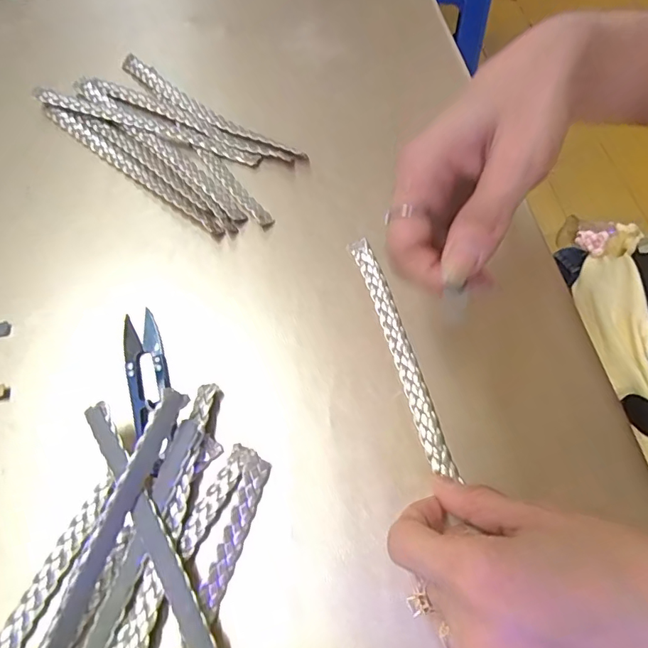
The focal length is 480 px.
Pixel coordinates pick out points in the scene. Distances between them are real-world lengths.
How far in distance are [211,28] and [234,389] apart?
0.335 m

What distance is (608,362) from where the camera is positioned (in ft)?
1.014

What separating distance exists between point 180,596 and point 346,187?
26.4cm

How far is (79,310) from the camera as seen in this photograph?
1.004ft

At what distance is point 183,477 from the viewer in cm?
24.9

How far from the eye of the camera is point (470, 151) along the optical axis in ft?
0.671

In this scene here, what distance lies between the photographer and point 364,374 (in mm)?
284

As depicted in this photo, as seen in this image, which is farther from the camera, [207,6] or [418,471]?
[207,6]

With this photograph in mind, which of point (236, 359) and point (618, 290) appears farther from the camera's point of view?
point (618, 290)

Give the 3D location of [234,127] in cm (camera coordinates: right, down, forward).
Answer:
(-6.9, -15.0, 36.9)

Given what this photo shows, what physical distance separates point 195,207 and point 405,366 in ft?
0.582

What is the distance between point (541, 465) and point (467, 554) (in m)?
0.103

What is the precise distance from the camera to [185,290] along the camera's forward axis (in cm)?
31.2

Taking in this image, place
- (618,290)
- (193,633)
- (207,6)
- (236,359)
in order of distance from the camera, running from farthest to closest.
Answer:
(207,6)
(618,290)
(236,359)
(193,633)

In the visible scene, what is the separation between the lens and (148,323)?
29.7 centimetres

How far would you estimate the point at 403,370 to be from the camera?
0.283 metres

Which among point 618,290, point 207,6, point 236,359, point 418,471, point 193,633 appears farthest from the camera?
point 207,6

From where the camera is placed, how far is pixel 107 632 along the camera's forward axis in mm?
222

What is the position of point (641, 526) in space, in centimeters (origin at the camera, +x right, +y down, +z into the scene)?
(15.5, 9.9, 23.6)

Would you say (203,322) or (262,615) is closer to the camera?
(262,615)

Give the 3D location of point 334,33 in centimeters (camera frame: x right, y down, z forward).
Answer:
(0.9, -25.8, 43.0)

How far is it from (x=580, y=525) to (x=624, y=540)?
1.6cm

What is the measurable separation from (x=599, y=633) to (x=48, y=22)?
57.1cm
